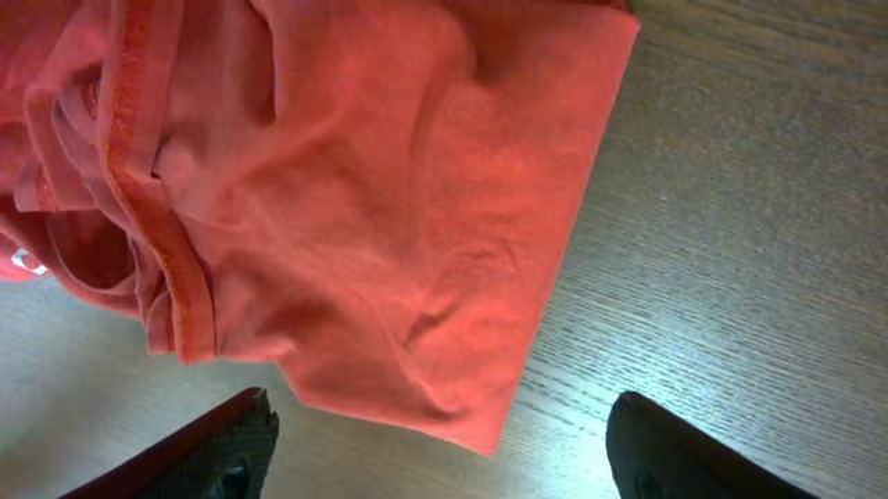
The end-effector-frame vertical offset from the gripper line to the shirt at (375, 180) comes out to 2.7 centimetres up.
For the fingers to line up with the shirt at (375, 180), the hand should shift 2.3 centimetres left.
Only counting the approach direction, the shirt at (375, 180) is forward of the fingertip plane by 8.0 centimetres.
